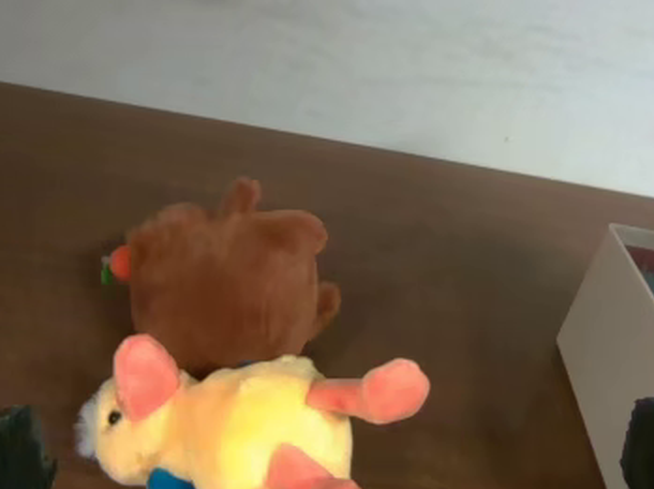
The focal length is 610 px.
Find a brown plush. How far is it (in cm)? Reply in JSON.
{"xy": [231, 298], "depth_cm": 28.9}
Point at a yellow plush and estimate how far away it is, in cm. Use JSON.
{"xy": [235, 441], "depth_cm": 21.9}
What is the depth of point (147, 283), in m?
0.308
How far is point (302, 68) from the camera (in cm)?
59.4
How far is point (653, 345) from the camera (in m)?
0.291
